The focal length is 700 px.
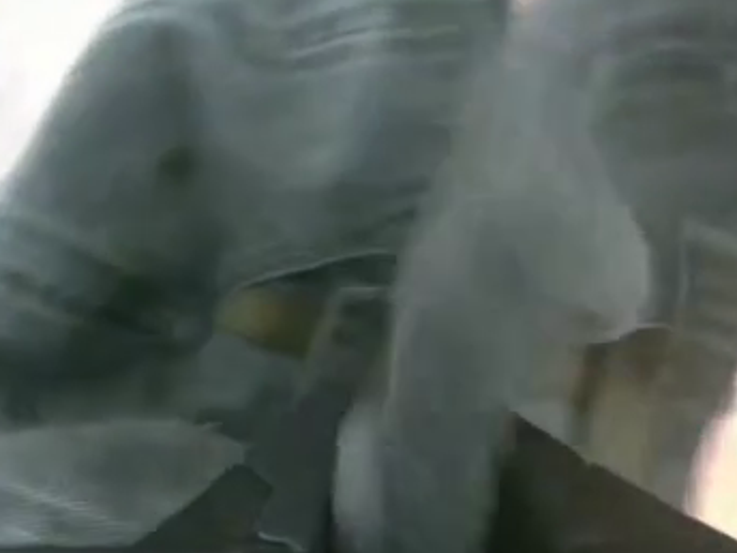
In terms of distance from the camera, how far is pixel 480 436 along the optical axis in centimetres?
8.4

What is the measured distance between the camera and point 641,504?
67mm

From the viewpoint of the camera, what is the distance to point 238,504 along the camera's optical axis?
64mm

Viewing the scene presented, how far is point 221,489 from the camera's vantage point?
67 mm

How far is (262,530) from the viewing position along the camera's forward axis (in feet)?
0.20

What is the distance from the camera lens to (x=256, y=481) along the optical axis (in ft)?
0.23

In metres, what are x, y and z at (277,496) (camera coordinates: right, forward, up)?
(-0.009, 0.066, -0.021)

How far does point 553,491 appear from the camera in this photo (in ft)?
0.23

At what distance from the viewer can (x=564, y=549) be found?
0.06 metres

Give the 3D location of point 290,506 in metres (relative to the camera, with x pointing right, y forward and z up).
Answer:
(-0.007, 0.064, -0.022)

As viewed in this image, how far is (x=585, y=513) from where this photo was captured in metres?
0.07

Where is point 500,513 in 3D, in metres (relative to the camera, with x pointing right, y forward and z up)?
(0.014, 0.075, -0.025)
